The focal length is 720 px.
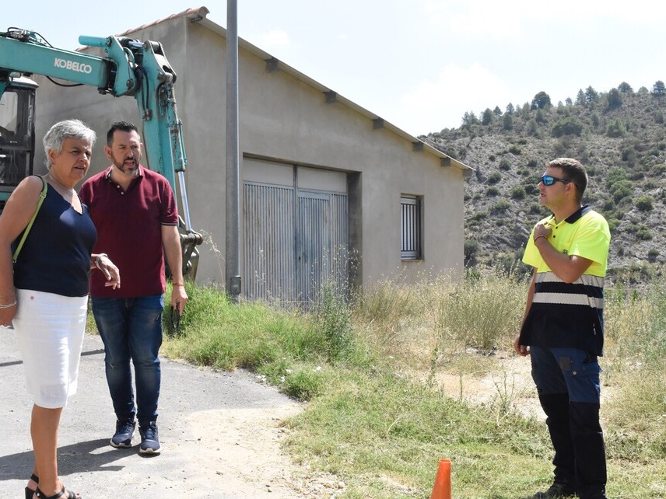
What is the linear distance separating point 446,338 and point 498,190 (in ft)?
111

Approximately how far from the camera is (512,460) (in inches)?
203

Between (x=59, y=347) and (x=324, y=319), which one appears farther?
(x=324, y=319)

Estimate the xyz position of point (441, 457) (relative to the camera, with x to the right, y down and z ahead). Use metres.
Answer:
(0.77, 1.47, 5.08)

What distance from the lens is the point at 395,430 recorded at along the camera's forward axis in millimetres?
5576

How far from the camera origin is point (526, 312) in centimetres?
451

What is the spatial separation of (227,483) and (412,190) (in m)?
13.5

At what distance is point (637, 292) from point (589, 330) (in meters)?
8.46

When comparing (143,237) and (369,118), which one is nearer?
(143,237)

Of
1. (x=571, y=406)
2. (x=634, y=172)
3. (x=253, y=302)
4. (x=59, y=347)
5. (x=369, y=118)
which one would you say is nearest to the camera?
(x=59, y=347)

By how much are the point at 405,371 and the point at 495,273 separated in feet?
15.0

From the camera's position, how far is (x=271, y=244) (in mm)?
13349

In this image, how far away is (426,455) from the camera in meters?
5.10

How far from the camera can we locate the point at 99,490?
13.3 feet

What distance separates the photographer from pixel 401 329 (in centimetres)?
1100

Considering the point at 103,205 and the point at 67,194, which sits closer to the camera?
the point at 67,194

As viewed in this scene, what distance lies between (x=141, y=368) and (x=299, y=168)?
9813 millimetres

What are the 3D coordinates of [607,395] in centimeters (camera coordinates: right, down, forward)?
(277, 147, 731)

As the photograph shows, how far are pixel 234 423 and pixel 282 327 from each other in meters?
2.53

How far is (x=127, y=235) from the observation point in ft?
15.0

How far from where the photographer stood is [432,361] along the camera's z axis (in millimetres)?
7147

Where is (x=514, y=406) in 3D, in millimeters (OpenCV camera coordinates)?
(1581, 1366, 6283)

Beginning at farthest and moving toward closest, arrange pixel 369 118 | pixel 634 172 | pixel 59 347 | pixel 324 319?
1. pixel 634 172
2. pixel 369 118
3. pixel 324 319
4. pixel 59 347
